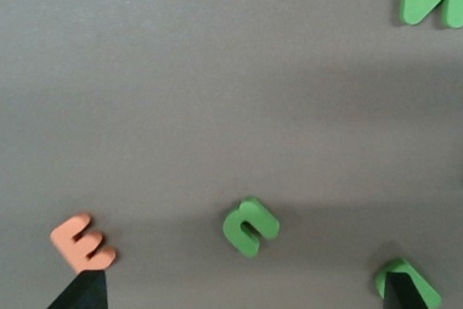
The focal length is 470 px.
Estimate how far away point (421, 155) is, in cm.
23.8
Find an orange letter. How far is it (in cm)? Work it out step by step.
Pixel: (83, 243)
Edges: (65, 221), (102, 269)
Span in pixels = √((102 - 65)² + (269 - 221)²) = 61 px
Actual span ≈ 3.2 cm
Distance from the camera = focal length · actual span / span in pixels = 470 · 3.2 / 61 = 24.7 cm
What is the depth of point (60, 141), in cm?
23.9
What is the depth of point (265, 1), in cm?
22.6
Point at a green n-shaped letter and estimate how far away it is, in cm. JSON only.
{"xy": [233, 229], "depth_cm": 24.0}
